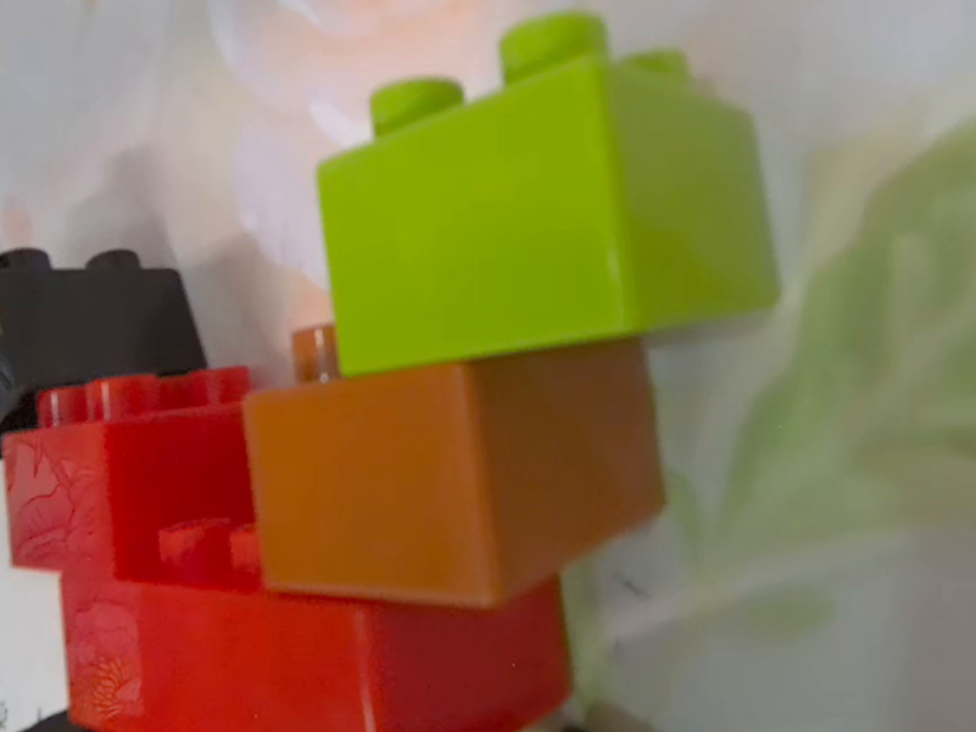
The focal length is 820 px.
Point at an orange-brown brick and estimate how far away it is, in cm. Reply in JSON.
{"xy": [435, 480], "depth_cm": 7.6}
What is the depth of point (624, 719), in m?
0.098
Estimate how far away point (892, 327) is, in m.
0.078
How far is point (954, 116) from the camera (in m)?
0.074
